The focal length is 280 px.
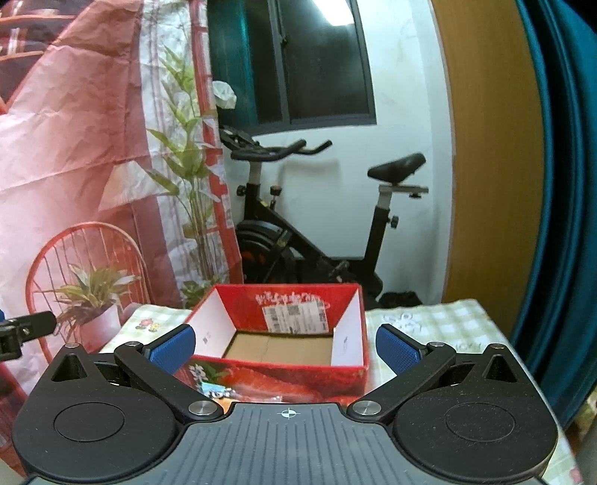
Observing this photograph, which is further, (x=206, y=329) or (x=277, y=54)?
(x=277, y=54)

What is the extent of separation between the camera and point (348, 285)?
0.535 meters

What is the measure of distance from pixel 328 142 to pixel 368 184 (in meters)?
0.299

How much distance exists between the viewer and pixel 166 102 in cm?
79.1

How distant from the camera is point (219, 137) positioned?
107.8 centimetres

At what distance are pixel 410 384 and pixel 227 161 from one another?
140.0cm

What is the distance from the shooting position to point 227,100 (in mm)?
1446

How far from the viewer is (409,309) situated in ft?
2.148

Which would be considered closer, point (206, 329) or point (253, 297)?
point (206, 329)

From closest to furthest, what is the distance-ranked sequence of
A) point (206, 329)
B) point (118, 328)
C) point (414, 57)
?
1. point (206, 329)
2. point (118, 328)
3. point (414, 57)

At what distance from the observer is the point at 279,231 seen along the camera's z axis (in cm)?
128.2

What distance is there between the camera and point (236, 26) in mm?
1368

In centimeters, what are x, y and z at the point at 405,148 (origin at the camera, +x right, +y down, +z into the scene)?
(58.4, -54.8, 119.4)

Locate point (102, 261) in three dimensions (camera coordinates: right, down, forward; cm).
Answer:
(-51.0, 0.3, 65.2)

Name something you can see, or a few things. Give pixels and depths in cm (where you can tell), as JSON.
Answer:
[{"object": "wooden panel", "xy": [493, 149], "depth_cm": 55.6}, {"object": "teal curtain", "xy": [560, 187]}]

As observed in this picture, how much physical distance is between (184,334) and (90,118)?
77.2cm

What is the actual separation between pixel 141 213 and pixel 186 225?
8.31 inches

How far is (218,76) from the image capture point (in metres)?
1.535
